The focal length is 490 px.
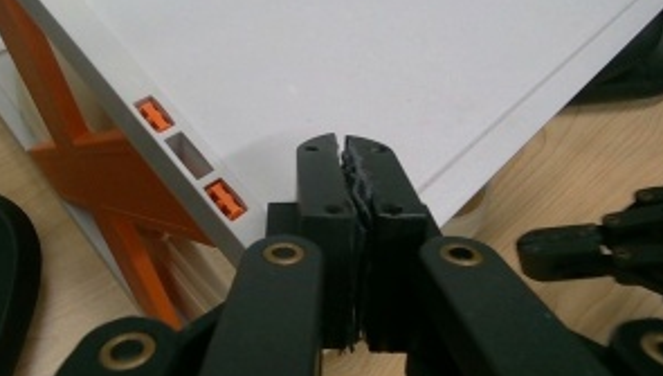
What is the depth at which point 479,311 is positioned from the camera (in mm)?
63

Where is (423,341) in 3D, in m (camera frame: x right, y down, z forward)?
(0.014, 0.024, 0.079)

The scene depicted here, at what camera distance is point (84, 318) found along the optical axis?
0.24m

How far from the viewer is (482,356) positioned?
2.23 inches

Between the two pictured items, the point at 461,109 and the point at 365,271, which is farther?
the point at 461,109

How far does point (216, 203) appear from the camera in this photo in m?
0.10

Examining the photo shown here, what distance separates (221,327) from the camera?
2.27 inches

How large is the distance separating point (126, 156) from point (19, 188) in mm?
174

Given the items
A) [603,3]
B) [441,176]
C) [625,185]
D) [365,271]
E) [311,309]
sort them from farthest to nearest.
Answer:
1. [625,185]
2. [603,3]
3. [441,176]
4. [365,271]
5. [311,309]

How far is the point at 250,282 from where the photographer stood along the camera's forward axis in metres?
0.07

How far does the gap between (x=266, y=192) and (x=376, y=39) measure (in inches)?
2.60

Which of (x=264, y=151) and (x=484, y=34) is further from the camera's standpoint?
(x=484, y=34)

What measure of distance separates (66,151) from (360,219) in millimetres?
141

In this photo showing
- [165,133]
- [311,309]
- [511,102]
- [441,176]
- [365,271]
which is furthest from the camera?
[511,102]

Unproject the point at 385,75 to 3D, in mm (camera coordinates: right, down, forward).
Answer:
(15, -32, 141)

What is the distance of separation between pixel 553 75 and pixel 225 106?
11.1cm

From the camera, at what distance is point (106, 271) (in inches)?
9.92

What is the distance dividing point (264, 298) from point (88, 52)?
0.269ft

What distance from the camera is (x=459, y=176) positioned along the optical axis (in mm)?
130

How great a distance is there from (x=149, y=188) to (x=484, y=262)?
0.311 feet

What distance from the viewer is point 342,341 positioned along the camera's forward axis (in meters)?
0.08

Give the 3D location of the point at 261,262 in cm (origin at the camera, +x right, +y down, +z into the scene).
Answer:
(-1.0, 1.1, 7.0)

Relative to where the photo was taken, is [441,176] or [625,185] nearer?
[441,176]
